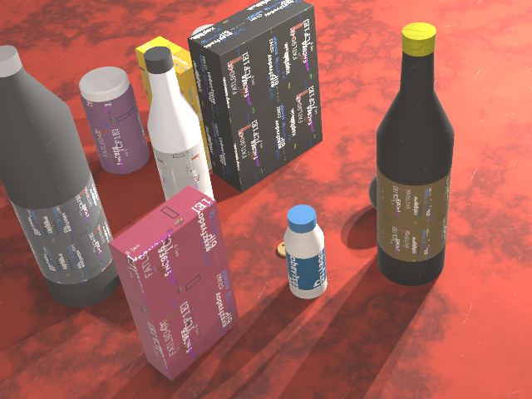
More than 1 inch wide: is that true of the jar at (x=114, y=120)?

yes

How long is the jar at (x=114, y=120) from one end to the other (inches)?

5.8 inches, roughly.

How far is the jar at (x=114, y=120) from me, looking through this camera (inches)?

It's 39.1 inches away.

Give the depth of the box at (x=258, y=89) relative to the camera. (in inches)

About 36.8 inches from the camera.

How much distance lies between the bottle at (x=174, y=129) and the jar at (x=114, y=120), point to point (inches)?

Looks like 5.8 inches.

